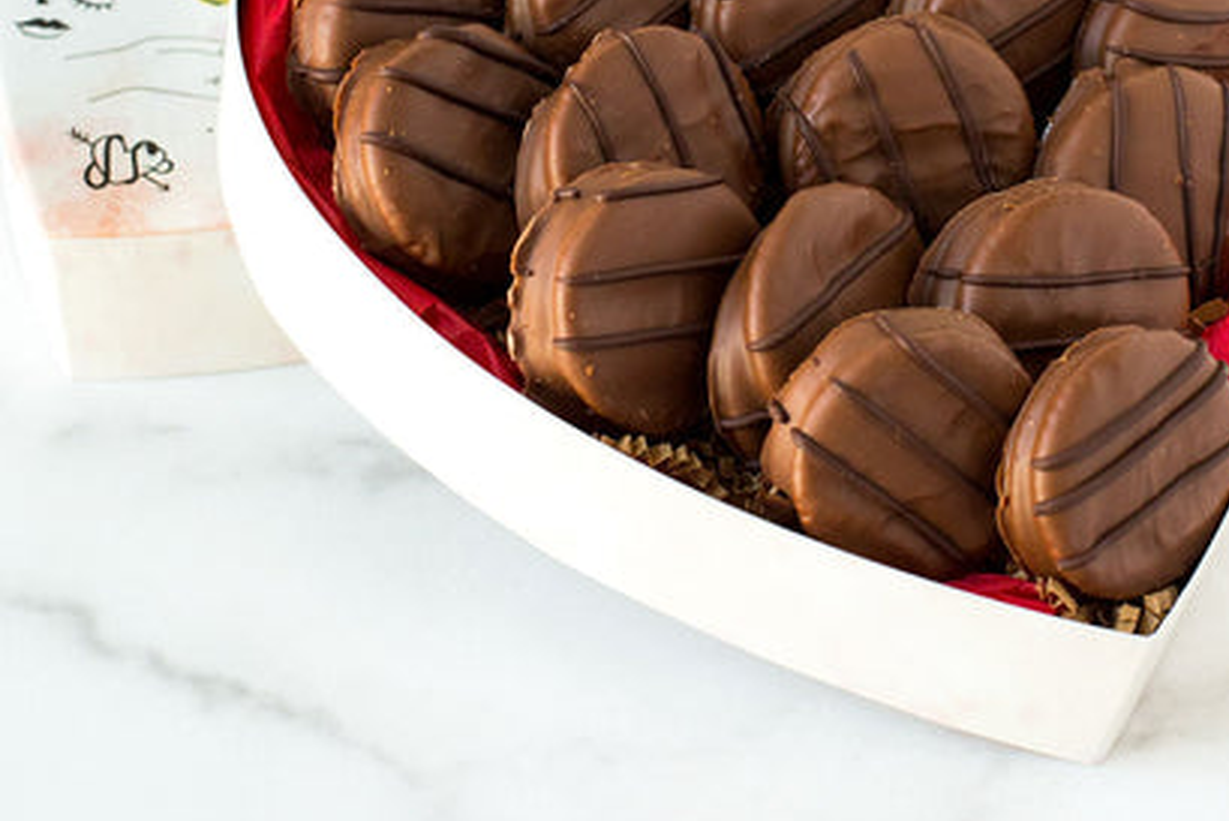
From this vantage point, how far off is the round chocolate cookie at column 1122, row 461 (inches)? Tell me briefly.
Around 27.1 inches.
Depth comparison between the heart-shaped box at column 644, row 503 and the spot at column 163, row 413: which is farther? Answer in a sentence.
It's the spot at column 163, row 413.
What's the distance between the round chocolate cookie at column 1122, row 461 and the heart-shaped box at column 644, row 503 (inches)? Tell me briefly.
About 4.0 inches apart.
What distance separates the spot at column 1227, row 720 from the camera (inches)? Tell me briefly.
Close to 29.4 inches.
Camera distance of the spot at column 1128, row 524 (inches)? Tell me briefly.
Roughly 27.2 inches.
